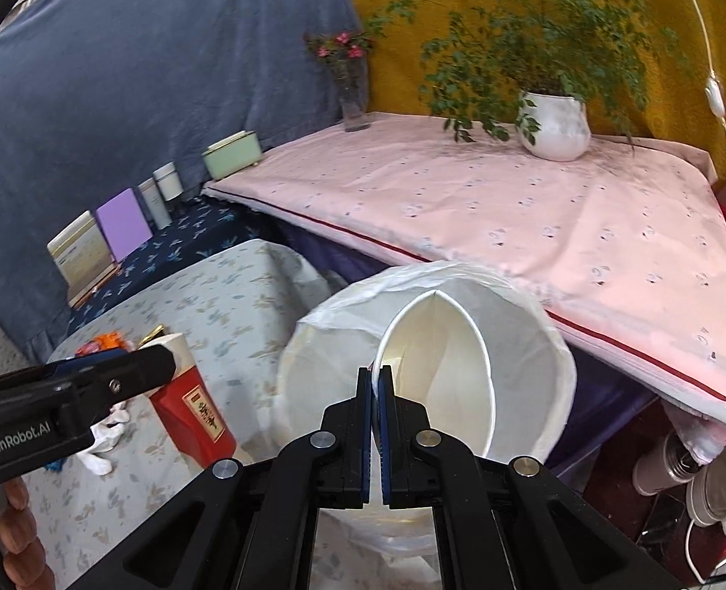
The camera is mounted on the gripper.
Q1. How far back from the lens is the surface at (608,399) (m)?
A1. About 0.382 meters.

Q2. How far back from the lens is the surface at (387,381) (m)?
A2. About 0.108 meters.

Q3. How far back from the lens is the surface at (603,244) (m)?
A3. About 0.276 meters.

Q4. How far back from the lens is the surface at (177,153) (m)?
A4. About 0.895 meters.

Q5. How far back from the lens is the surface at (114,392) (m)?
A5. About 0.088 meters.

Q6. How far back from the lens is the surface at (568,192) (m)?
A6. About 0.382 meters.

